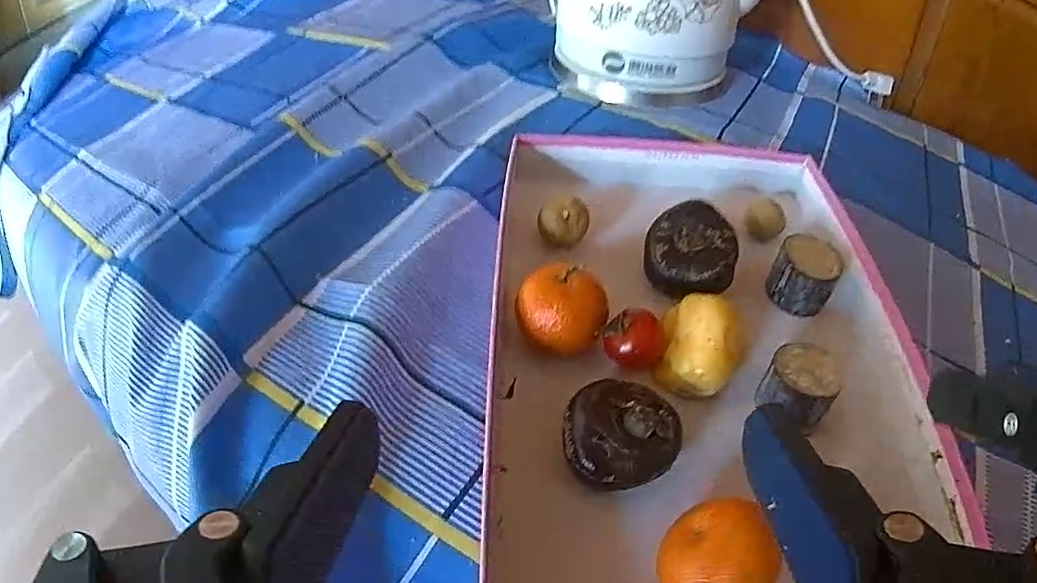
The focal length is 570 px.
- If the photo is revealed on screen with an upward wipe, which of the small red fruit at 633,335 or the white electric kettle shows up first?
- the small red fruit
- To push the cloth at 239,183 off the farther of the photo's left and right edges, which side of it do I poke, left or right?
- left
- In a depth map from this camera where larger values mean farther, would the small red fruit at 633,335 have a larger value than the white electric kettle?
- no
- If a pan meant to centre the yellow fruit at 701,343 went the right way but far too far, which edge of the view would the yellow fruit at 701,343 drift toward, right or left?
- left
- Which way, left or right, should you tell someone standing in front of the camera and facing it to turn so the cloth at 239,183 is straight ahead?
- right
